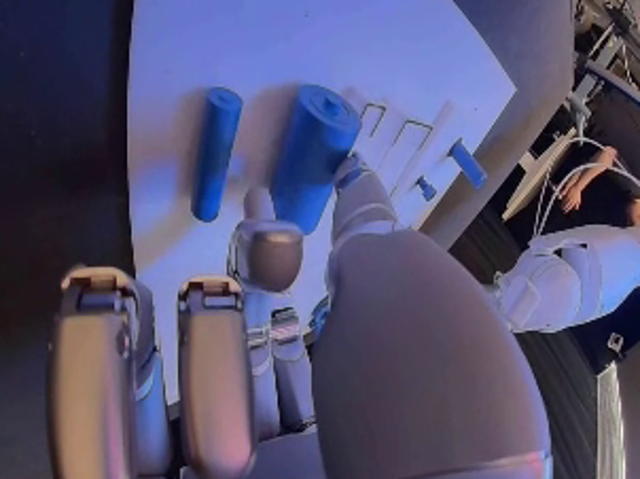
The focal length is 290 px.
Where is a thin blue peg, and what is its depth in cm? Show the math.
Location: (217, 147)
Opposite edges: (205, 221), (226, 89)
Size in pixels = sqrt((226 - 205)^2 + (221 - 89)^2) = 134 px
True size: about 5.0 cm
Distance from the camera = focal length * true size / size in pixels = 290 * 5.0 / 134 = 10.8 cm
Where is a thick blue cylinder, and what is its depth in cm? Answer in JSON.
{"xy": [312, 157], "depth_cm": 13.0}
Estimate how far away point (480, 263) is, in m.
1.732
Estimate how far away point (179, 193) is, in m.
0.125
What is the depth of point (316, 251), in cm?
26.0
